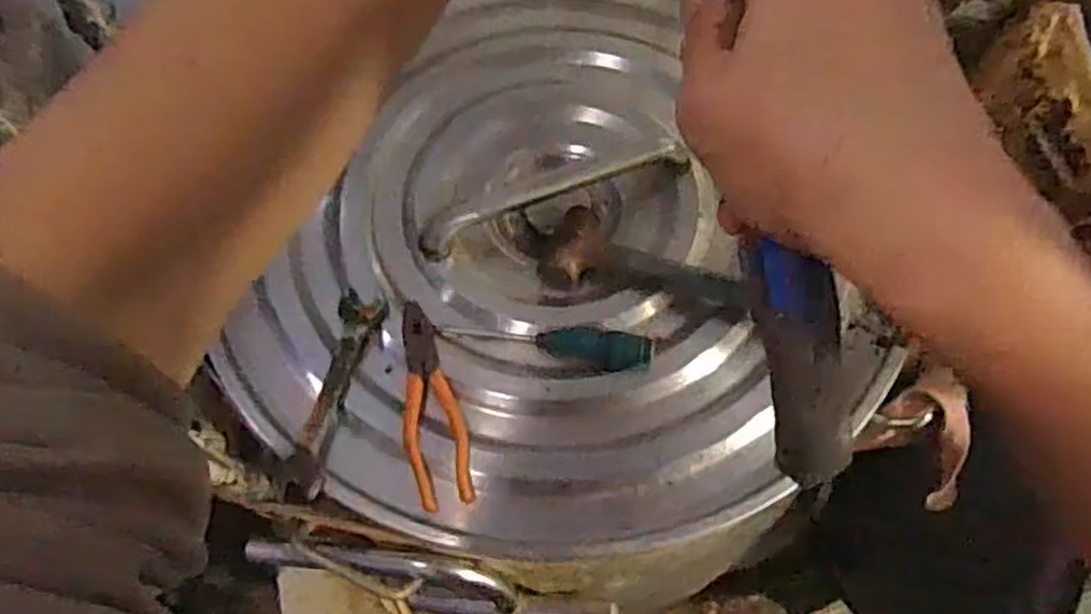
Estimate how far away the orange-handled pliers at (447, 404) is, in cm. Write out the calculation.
Opposite edges: (420, 307), (463, 506)
Actual span across the view ≈ 18.0 cm
Span in the image = √((463 - 420)² + (506 - 307)²) = 204 px
Focal length ≈ 790 px
Depth = focal length · actual span / span in the image = 790 · 18.0 / 204 = 69.7 cm
